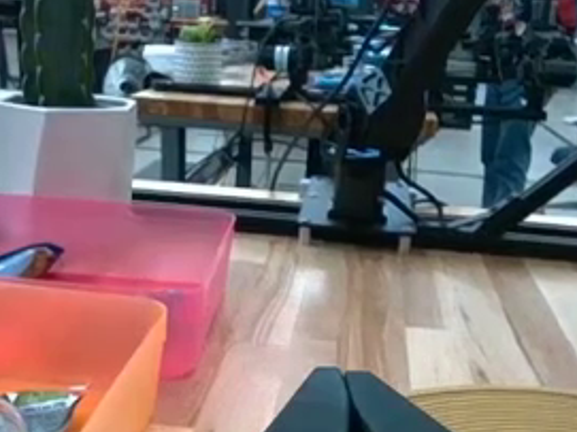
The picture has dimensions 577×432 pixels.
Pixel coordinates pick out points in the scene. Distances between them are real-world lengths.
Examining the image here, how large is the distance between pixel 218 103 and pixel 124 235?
1128 mm

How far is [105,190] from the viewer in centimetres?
66.8

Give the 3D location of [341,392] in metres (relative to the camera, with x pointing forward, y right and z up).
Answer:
(0.090, 0.007, -0.024)

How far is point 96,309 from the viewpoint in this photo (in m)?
0.417

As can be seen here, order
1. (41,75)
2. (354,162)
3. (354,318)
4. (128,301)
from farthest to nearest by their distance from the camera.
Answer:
1. (354,162)
2. (41,75)
3. (354,318)
4. (128,301)

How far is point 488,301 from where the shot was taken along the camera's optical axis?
61.7 centimetres

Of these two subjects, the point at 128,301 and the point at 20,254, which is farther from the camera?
the point at 20,254

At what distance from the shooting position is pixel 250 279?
2.081 ft

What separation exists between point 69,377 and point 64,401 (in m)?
0.061

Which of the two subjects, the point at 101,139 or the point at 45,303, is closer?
the point at 45,303

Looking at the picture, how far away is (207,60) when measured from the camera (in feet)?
6.079

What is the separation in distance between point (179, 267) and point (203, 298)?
170 millimetres

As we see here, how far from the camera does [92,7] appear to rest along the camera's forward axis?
25.69 inches

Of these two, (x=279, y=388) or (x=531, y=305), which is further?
(x=531, y=305)

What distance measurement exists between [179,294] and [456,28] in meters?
0.353

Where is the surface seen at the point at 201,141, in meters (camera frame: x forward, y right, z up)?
(2.404, -0.300, 0.250)

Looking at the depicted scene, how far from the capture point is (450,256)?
28.77 inches

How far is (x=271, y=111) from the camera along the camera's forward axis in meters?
1.686

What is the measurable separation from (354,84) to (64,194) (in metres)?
0.305

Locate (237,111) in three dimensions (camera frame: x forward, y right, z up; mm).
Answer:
(1704, -124, 248)

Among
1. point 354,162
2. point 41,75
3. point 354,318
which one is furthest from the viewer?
point 354,162

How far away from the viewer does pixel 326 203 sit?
79.2cm

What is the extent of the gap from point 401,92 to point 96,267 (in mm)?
329
